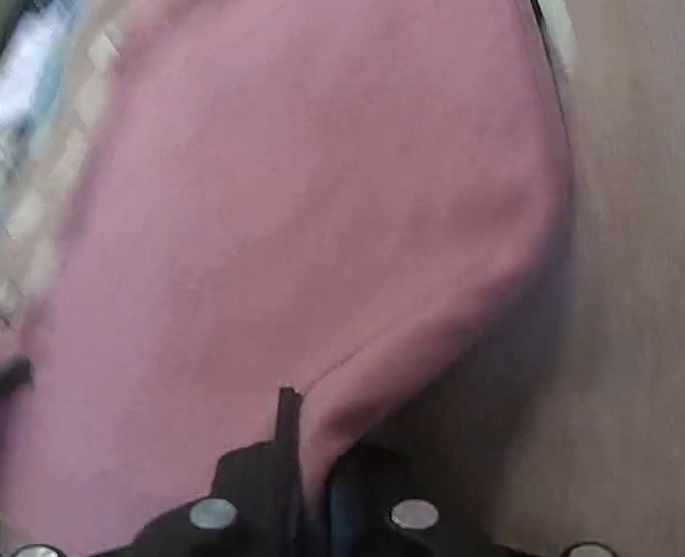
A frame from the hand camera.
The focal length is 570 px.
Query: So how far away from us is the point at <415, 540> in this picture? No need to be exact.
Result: It's roughly 8 cm from the lens.
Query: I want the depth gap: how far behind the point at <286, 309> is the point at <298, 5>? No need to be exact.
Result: Around 8 cm, I think.
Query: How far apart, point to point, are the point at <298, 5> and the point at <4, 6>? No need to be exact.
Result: Approximately 371 cm.
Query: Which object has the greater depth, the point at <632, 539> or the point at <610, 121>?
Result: That's the point at <610, 121>.
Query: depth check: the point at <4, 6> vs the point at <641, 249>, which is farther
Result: The point at <4, 6>, by depth.
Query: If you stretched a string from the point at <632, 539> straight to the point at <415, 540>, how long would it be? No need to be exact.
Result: It's about 5 cm.
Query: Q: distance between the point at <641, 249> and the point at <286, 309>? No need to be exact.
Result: Around 12 cm.
